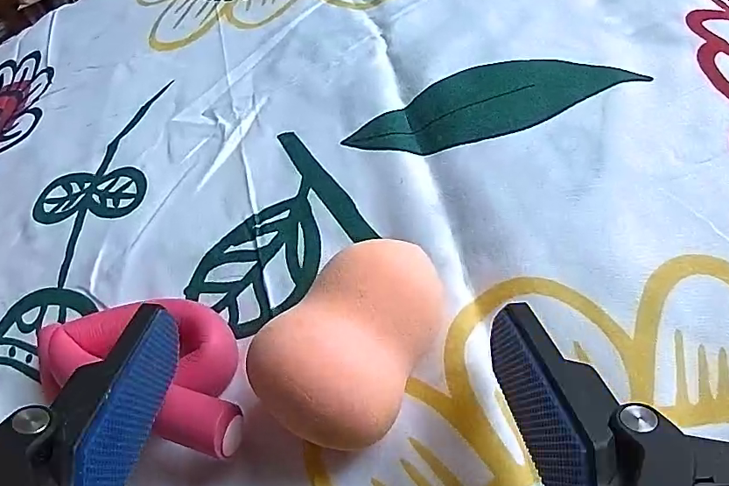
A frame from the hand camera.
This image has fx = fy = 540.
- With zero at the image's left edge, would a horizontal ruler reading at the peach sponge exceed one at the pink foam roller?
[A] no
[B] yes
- B
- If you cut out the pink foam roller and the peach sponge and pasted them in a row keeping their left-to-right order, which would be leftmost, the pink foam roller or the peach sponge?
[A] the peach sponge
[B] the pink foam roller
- B
